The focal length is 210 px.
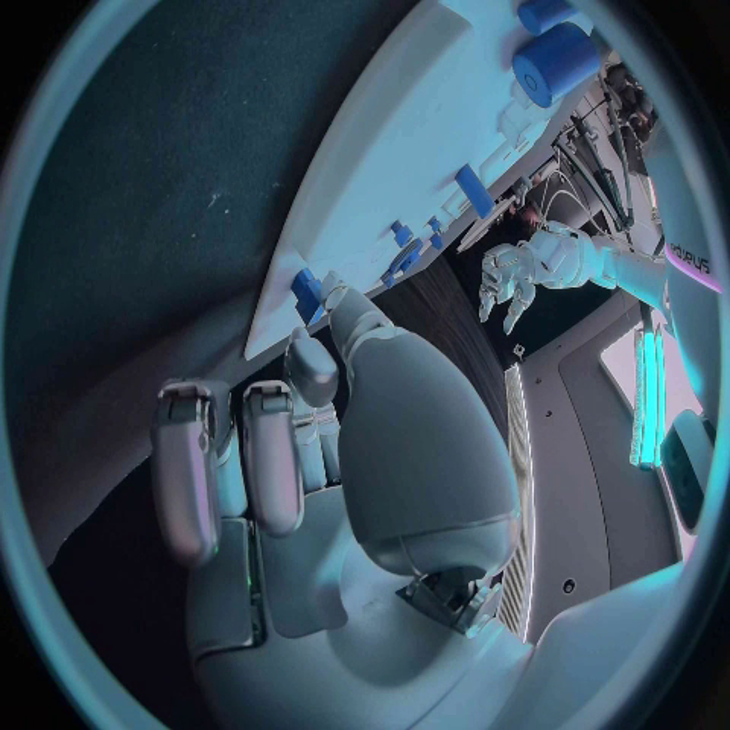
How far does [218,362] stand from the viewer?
140mm

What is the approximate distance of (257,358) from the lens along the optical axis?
0.21 meters

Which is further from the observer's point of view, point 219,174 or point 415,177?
point 415,177

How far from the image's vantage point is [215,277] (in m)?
0.08

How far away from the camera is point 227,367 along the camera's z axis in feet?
0.53

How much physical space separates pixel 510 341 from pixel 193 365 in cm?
328.2

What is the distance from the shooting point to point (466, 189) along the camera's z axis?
0.13m

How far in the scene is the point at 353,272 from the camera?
0.668 feet

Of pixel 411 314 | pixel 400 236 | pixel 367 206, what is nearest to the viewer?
pixel 367 206

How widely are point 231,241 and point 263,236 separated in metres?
0.02

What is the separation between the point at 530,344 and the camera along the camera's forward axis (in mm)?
2360

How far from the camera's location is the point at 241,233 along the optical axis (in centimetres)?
7.3

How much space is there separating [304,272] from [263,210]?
5.0cm

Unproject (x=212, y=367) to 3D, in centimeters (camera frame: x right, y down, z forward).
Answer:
(-11.6, 0.2, 13.7)

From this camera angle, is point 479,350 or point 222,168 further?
point 479,350

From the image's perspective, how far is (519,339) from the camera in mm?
2418

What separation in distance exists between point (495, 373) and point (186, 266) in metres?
2.86

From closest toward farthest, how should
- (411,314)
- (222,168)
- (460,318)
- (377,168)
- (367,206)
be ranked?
(222,168) → (377,168) → (367,206) → (411,314) → (460,318)

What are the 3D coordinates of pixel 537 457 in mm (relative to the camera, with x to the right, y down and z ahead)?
(1625, 677, 1376)

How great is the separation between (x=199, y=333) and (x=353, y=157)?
0.11 metres

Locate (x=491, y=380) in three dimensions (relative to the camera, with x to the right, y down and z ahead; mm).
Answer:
(1546, 155, 2094)

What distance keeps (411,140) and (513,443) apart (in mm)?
2423
